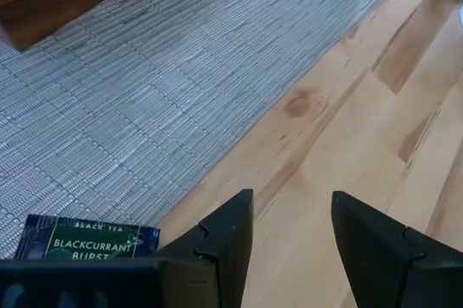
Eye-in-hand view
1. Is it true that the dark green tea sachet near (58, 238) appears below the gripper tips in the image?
Yes.
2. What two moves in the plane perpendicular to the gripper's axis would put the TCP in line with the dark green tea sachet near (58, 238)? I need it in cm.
You'd move 12.4 centimeters left and 3.5 centimeters down.
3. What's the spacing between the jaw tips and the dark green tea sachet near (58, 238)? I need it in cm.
My estimate: 13.1 centimeters.
